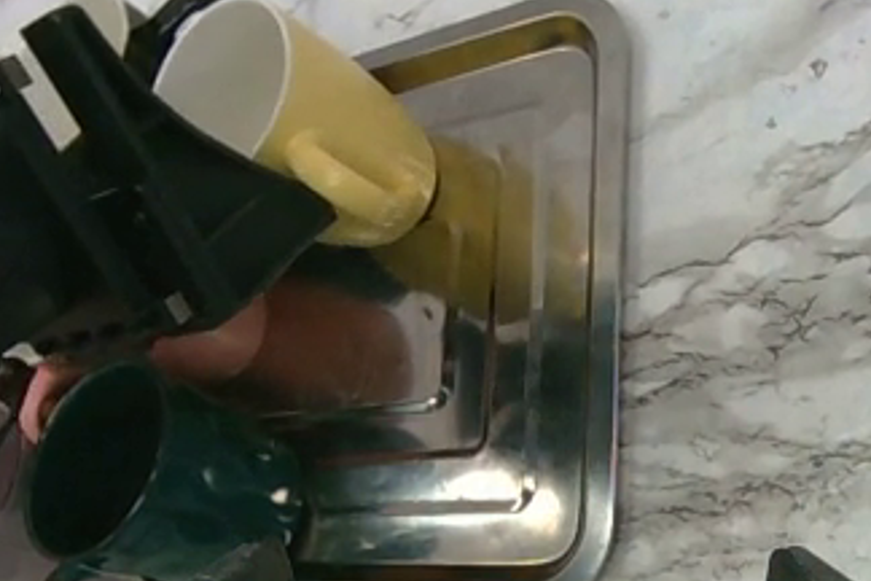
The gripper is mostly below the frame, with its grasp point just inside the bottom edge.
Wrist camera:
The dark green mug appears at a camera distance of 0.41 m.
The metal tray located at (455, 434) appears at a camera distance of 0.45 m.
Compared with the fingertips, the metal tray sits off to the side by 0.04 m to the left.
Relative to the end effector, the dark green mug falls on the left.
